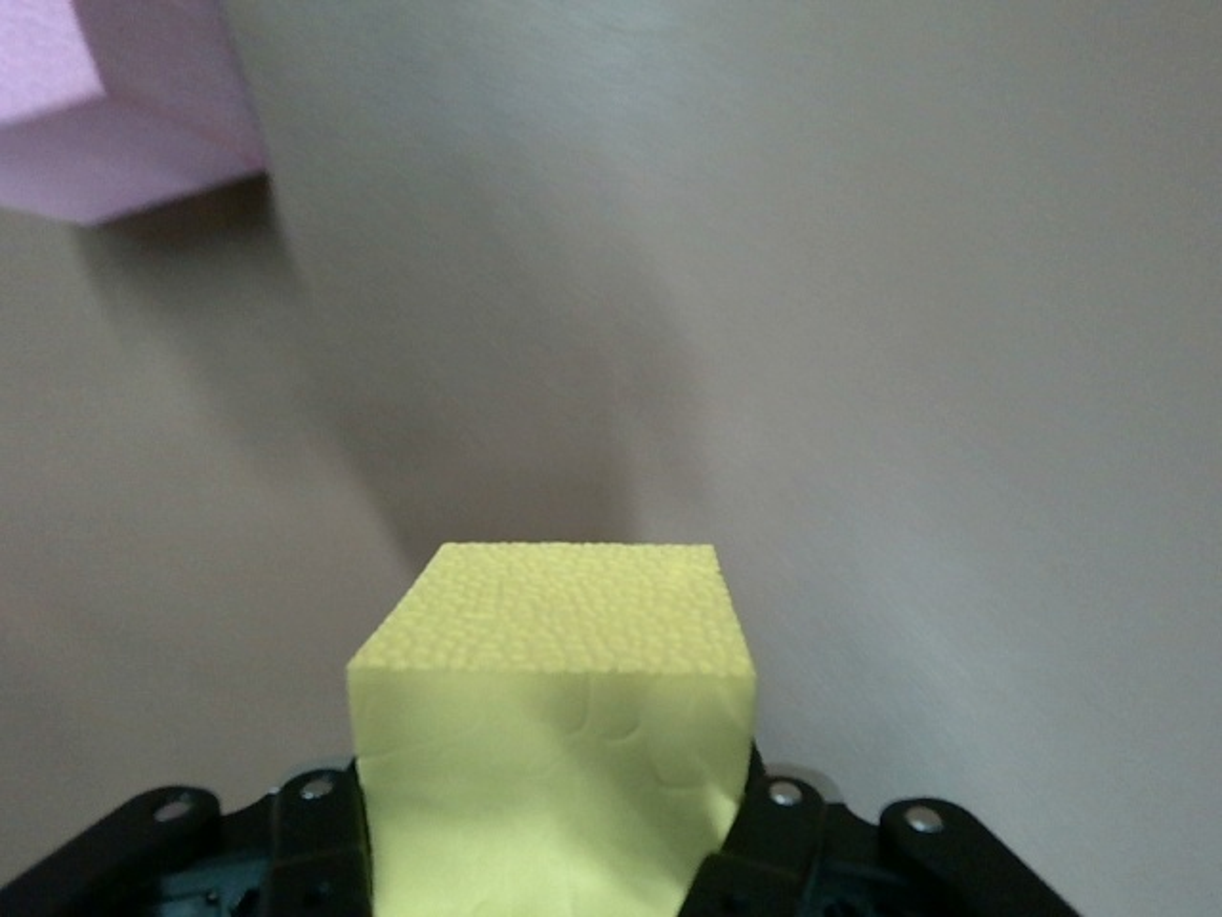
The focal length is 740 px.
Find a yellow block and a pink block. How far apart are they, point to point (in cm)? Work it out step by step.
Yellow block: pixel (554, 696), depth ≈ 10.7 cm
Pink block: pixel (125, 109), depth ≈ 15.5 cm
Offset in the image plane ≈ 14.5 cm
Depth offset = 15.5 - 10.7 = 4.8 cm
Straight-line distance = √(offset in the image plane² + depth offset²) = √(14.5² + 4.8²) = 15.3 cm
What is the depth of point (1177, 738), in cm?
22.0
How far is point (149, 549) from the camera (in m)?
0.233
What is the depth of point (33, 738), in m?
0.249
